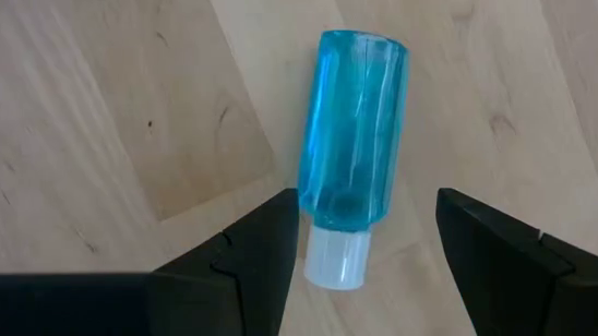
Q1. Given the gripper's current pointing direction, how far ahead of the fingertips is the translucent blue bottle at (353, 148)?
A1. 15 mm

